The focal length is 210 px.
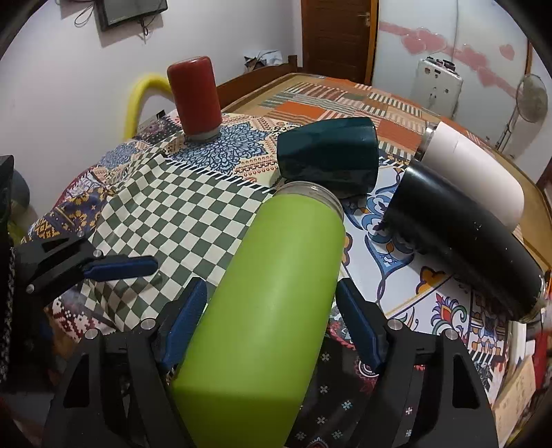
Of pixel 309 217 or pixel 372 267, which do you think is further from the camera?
pixel 372 267

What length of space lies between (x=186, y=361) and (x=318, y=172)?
6.49 inches

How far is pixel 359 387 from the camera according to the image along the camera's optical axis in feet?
0.322

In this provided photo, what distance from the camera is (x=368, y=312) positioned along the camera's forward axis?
0.260 feet

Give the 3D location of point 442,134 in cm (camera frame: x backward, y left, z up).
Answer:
(-13.7, -16.3, 8.8)

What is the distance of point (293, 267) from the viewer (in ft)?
0.309

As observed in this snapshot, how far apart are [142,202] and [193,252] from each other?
109mm

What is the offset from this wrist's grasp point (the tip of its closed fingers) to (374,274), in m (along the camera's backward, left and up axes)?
(-0.018, -0.079, 0.001)

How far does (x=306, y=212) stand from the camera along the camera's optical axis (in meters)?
0.114

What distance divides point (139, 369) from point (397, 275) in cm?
17.2

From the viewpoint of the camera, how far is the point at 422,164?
0.131 metres

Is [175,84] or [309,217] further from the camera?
[175,84]

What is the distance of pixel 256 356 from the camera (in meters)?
0.069

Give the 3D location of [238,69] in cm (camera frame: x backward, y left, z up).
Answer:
(-142.3, 27.0, 135.1)

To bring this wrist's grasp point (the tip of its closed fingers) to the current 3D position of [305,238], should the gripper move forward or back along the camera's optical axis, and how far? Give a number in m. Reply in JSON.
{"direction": "back", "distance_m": 0.025}

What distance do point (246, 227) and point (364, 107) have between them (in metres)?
0.851

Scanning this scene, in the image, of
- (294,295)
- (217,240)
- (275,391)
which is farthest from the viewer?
(217,240)

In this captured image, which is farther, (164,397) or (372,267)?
(372,267)

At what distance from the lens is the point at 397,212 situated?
0.460 ft

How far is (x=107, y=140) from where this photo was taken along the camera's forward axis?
0.823 meters

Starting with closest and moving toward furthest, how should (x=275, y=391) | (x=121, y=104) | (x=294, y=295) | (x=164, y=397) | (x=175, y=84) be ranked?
(x=164, y=397), (x=275, y=391), (x=294, y=295), (x=175, y=84), (x=121, y=104)

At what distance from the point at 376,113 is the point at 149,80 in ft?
3.854

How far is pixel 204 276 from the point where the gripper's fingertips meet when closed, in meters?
0.058

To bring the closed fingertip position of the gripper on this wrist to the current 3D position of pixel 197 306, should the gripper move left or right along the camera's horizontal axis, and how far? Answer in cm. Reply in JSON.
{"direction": "left", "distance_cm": 3.6}

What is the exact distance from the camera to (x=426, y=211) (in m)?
0.123

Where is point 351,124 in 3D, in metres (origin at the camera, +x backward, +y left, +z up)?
(-0.155, -0.069, 0.087)

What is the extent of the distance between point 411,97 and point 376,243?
1685 millimetres
